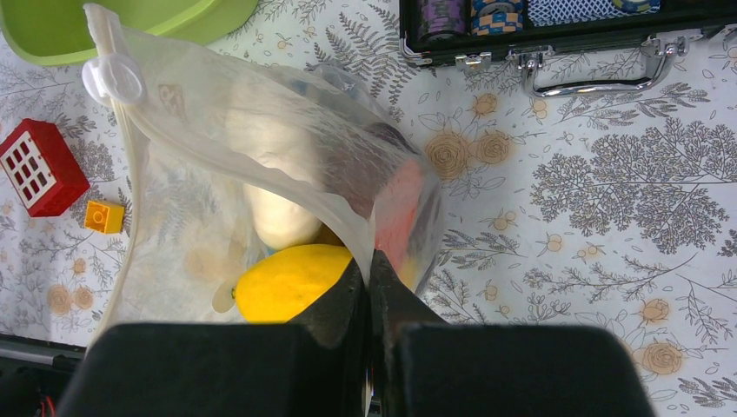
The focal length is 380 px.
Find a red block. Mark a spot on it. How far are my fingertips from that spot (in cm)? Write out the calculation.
Where the fingertips would meet: pixel (370, 259), depth ≈ 14.9 cm
Red block: pixel (39, 164), depth ≈ 42.2 cm
Ahead = object depth - fingertip depth = 42.2 - 14.9 = 27.3 cm
Right of the fingertips ≈ -37.7 cm
Down from the fingertips ≈ -7.3 cm
Distance = √(ahead² + right² + down²) = √(27.3² + (-37.7)² + (-7.3)²) = 47.1 cm
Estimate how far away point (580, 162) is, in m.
0.313
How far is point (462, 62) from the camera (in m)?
0.306
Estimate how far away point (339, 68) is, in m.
0.364
